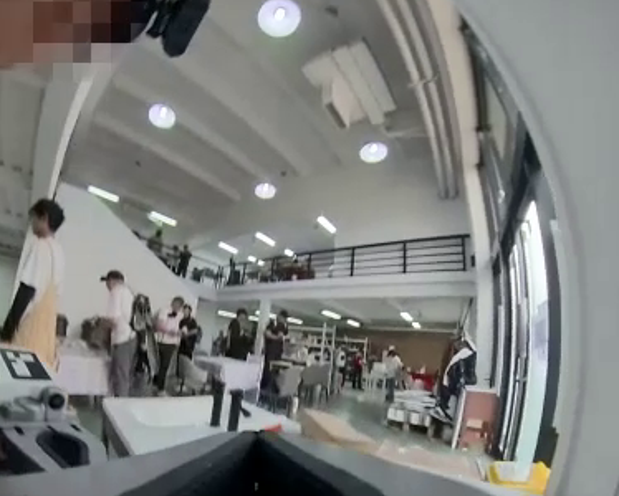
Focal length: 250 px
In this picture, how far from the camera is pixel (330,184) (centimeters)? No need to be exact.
The camera is 539 cm from pixel (330,184).

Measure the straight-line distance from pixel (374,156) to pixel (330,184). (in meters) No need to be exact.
Roughly 1.15 m in a straight line.

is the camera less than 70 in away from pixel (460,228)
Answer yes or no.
no

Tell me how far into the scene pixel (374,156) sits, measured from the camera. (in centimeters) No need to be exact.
I'd say 456 cm.

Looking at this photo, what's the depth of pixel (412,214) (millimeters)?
4848 mm or so.

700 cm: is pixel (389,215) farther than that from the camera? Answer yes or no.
no

